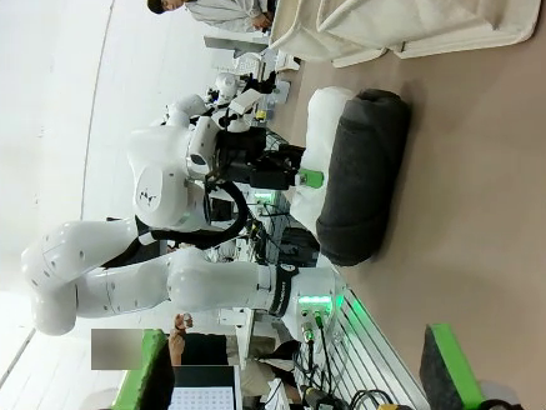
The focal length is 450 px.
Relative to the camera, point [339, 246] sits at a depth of 21 in.
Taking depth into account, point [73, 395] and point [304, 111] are 111 in apart.
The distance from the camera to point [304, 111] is 44 in.
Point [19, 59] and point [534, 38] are 181 in apart.
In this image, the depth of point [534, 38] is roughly 12 in.
